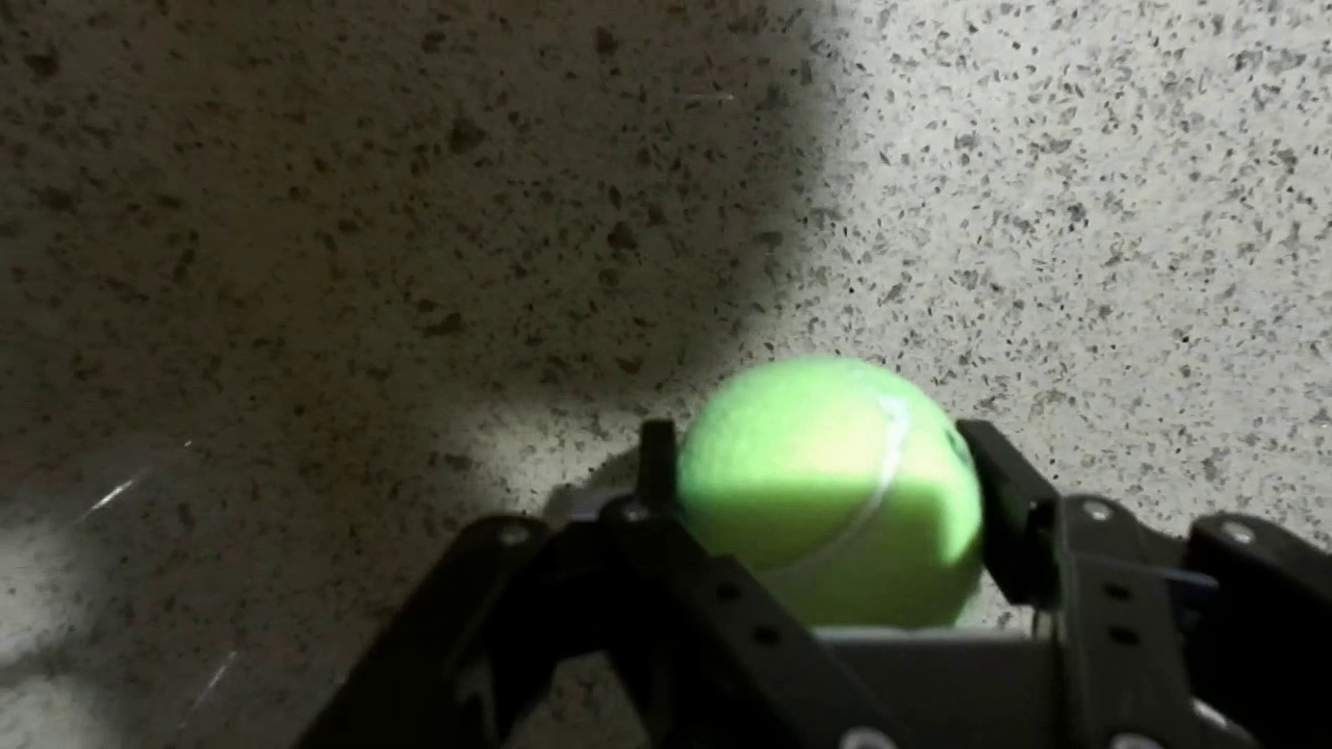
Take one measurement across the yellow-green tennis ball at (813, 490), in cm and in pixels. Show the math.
Actual size ≈ 5.6 cm
Edges: (678, 489), (979, 493)
Apparent size = √((979 - 678)² + (493 - 489)²) = 301 px
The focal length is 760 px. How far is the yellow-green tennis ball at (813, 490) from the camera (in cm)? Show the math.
Distance from the camera = focal length × actual size / apparent size = 760 × 5.6 / 301 = 14.1 cm
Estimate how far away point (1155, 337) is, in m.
0.288
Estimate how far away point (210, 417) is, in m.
0.265
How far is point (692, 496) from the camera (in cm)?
13.7
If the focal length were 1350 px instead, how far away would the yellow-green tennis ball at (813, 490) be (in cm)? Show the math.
Distance from the camera = focal length × actual size / apparent size = 1350 × 5.6 / 301 = 25.1 cm
